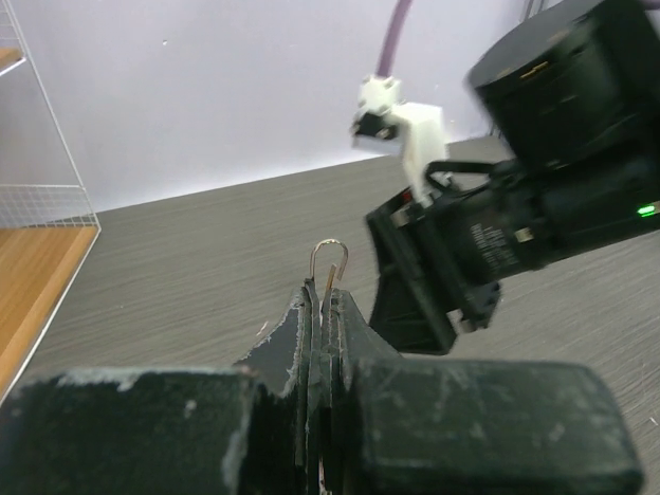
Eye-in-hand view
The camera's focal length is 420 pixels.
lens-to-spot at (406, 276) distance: 244mm.
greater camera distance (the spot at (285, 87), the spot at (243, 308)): The spot at (285, 87).
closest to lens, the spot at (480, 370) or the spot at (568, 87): The spot at (480, 370).
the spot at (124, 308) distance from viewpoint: 498mm.
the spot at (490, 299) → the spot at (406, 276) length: 58mm.
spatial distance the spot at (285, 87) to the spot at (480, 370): 725mm.
